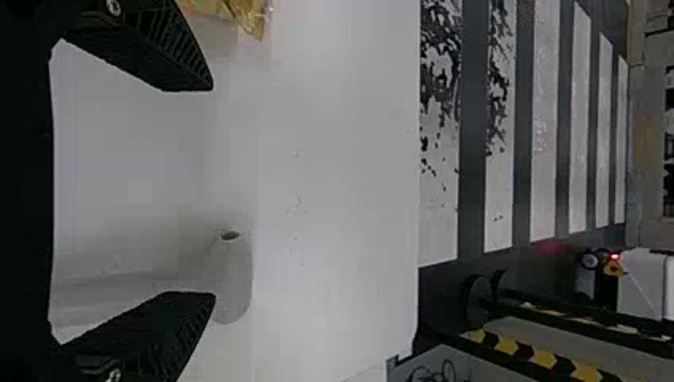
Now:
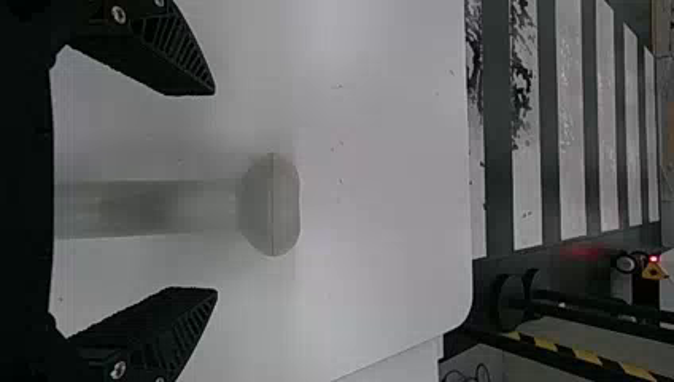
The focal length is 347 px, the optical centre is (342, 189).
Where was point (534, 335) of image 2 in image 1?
[499, 332]
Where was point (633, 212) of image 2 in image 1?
[600, 214]
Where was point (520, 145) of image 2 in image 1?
[494, 152]
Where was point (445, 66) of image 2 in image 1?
[399, 122]
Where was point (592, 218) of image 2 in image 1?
[560, 220]
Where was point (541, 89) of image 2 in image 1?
[517, 98]
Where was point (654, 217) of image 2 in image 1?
[619, 219]
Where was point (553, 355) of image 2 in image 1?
[510, 359]
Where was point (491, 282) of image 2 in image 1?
[460, 285]
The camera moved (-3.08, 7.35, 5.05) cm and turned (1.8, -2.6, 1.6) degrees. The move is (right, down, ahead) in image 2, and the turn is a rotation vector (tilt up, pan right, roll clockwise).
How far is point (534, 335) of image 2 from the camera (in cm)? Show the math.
In image 1: (499, 332)
Lens distortion: small
With the camera's turn undone = (499, 332) rotated by (-1.8, 2.6, -1.6) degrees = (525, 343)
Parallax in x = 525 − 534 = -9 px, too small to triangulate
Depth ≈ 195.0 cm
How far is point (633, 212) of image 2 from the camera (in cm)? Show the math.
In image 1: (600, 214)
Lens distortion: small
With the camera's turn undone = (600, 214) rotated by (-1.8, 2.6, -1.6) degrees = (627, 218)
Parallax in x = 627 − 633 = -6 px, too small to triangulate
Depth ≈ 386.6 cm
